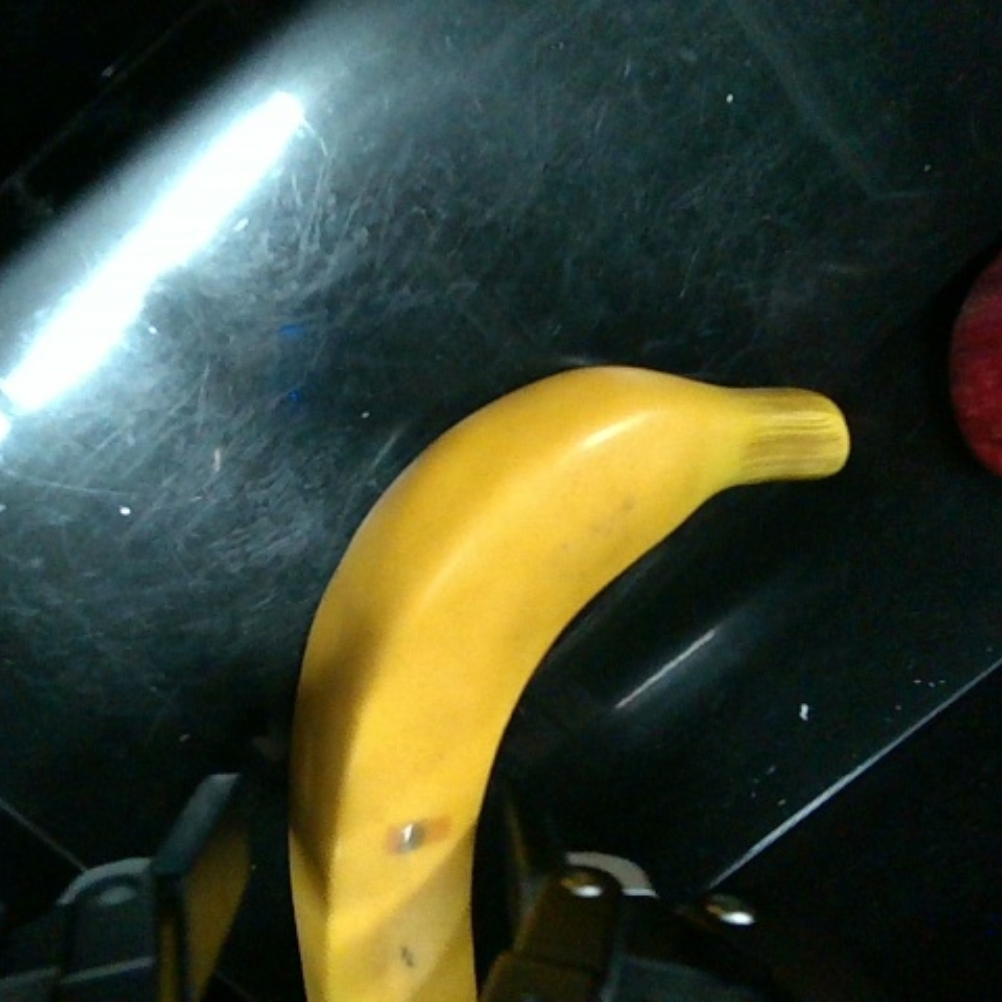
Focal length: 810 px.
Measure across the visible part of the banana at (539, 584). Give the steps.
True span ~ 12.7 cm
Edge pixels: (299, 934), (682, 378)
Apparent span = sqrt((682 - 299)**2 + (934 - 378)**2) = 675 px
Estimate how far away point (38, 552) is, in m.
0.158
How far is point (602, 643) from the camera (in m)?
0.181
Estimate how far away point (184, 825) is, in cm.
13.7
